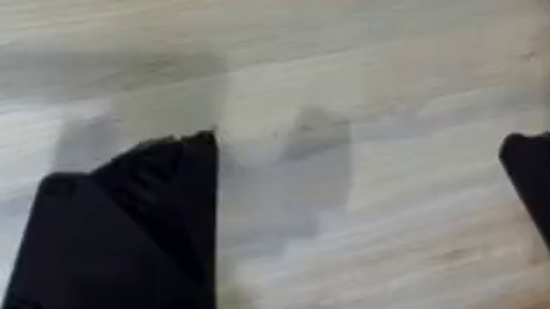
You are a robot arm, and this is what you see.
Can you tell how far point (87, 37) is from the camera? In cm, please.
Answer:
approx. 38.6 cm
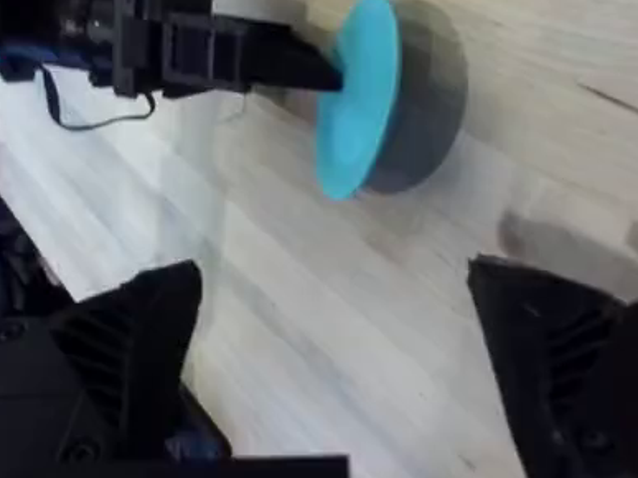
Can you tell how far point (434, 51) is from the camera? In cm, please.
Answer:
approx. 33.0 cm
